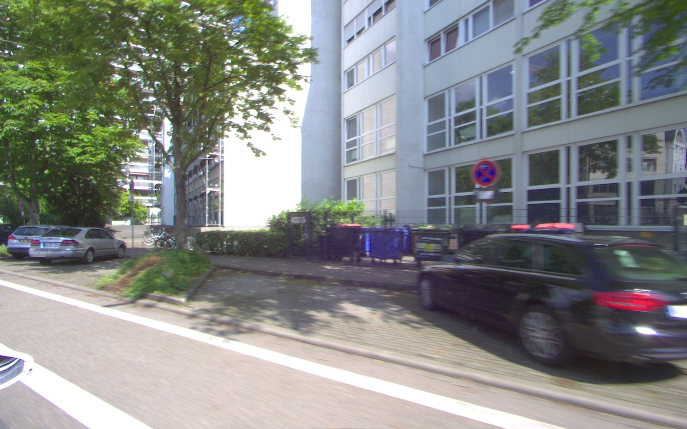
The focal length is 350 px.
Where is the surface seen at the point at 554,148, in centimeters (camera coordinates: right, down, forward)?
(776, -259, 1297)

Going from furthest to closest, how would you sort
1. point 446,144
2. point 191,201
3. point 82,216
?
point 191,201
point 82,216
point 446,144

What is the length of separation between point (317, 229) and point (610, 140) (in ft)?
36.5

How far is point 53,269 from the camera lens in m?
11.9

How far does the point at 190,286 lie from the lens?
8.17m

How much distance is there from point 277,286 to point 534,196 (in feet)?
34.3

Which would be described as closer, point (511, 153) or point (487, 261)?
point (487, 261)

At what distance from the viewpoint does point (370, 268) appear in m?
12.1

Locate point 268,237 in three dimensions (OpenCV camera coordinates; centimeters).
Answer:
(-329, 69, 1532)

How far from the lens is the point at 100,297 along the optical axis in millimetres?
7525

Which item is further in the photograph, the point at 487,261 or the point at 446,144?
the point at 446,144

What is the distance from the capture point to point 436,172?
62.4ft

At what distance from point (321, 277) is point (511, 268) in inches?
251

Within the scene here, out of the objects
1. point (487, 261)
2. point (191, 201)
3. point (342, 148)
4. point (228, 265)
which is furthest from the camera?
point (191, 201)

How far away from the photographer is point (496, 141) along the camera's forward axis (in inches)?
589

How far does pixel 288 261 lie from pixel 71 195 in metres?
20.0

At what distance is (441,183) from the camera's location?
760 inches

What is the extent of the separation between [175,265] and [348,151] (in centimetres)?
1568

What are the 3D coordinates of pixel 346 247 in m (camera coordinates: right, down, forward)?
(0.10, 0.94, 13.06)

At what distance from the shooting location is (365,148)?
23342 mm

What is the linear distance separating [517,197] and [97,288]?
14.2m

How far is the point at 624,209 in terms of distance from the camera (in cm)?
1107

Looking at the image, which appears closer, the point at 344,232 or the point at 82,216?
the point at 344,232
